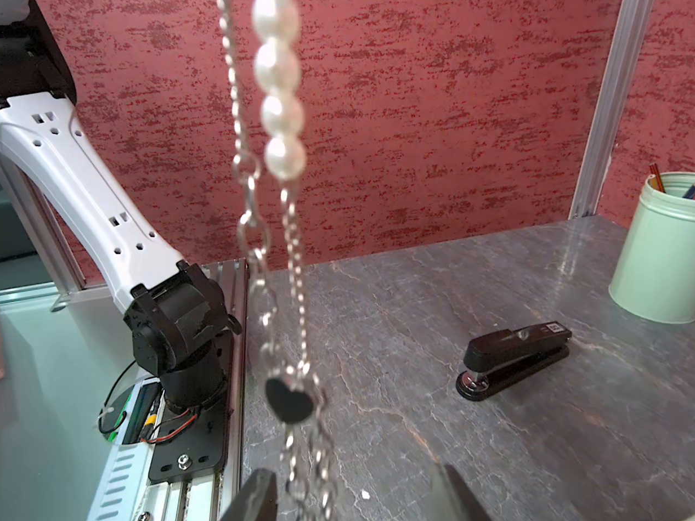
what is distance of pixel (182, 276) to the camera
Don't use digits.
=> fourteen inches
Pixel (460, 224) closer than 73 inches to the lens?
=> yes
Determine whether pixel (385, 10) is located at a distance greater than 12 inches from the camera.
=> yes
